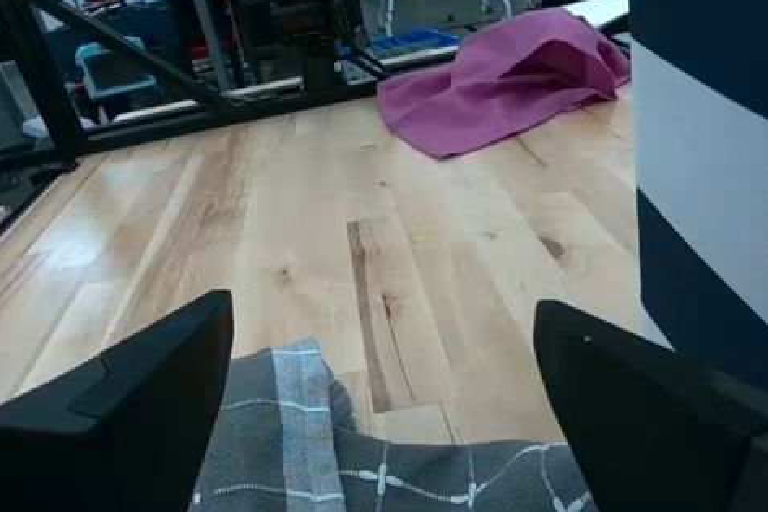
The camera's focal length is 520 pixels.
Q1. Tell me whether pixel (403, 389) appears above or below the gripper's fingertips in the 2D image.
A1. below

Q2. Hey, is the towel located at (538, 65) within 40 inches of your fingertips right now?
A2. yes

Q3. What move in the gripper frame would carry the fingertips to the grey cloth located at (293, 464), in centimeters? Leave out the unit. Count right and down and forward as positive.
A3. [-2.7, 9.4, 5.3]

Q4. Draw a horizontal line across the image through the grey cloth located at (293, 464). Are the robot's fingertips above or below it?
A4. above

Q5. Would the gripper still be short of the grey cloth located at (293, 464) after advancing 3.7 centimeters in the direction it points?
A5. yes

